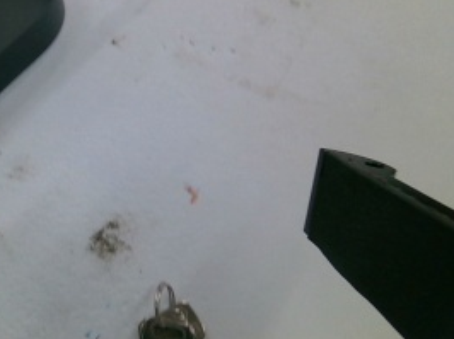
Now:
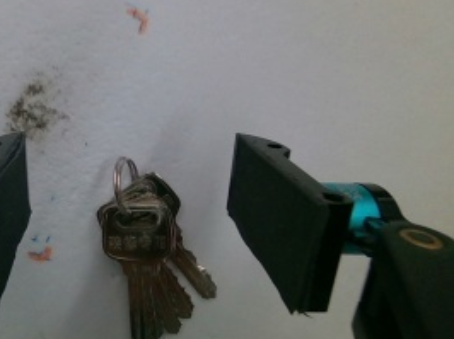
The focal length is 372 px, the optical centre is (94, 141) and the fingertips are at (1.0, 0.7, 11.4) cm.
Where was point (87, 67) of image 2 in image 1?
[151, 218]
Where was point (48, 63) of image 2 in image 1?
[126, 210]
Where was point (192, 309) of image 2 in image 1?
out of view
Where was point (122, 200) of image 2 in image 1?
[160, 316]
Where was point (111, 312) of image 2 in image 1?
out of view
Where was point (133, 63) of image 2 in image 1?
[184, 222]
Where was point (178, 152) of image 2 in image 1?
[208, 293]
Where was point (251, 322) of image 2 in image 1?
out of view
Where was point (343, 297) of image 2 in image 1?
out of view
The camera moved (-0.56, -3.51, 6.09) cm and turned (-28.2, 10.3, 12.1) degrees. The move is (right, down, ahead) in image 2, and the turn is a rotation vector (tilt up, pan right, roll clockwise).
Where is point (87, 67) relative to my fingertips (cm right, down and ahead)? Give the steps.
Same point in image 1: (151, 218)
Lens distortion: small
Without the rotation = (151, 218) rotated by (28.2, -10.3, -12.1) degrees = (79, 25)
Disparity in y = 25 - 67 = -42 px
Pixels from centre = 25 - 141 = -116 px
Depth = (focal length × move down - pixels from centre × move ahead) / disparity = (372 × (-3.51) - (-116) × 6.09) / (-42) = (-1305.72 - (-706.44)) / (-42) = -599.28 / (-42) = 14.3 cm
Right of the camera = (x - centre x) × depth / focal length = (87 - 94) × 14.3 / 372 = -0.3 cm
Down from the camera = (y - centre y) × depth / focal length = (67 - 141) × 14.3 / 372 = -2.8 cm
From the fingertips = (right, down, depth) - fingertips = (-0.3, -2.8, 14.3) - (1.0, 0.7, 11.4) = (-1.3, -3.5, 2.9) cm
Would the fingertips close on that exact spot? no
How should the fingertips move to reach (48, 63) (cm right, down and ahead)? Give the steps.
Same point in image 1: (126, 210)
Lens distortion: small
Without the rotation = (126, 210) rotated by (28.2, -10.3, -12.1) degrees = (52, 22)
Disparity in y = 22 - 63 = -41 px
Pixels from centre = 22 - 141 = -119 px
Depth = (focal length × move down - pixels from centre × move ahead) / disparity = (372 × (-3.51) - (-119) × 6.09) / (-41) = (-1305.72 - (-724.71)) / (-41) = -581.01 / (-41) = 14.2 cm
Right of the camera = (x - centre x) × depth / focal length = (48 - 94) × 14.2 / 372 = -1.8 cm
Down from the camera = (y - centre y) × depth / focal length = (63 - 141) × 14.2 / 372 = -3.0 cm
From the fingertips = (right, down, depth) - fingertips = (-1.8, -3.0, 14.2) - (1.0, 0.7, 11.4) = (-2.8, -3.7, 2.8) cm
Would the fingertips close on that exact spot? no
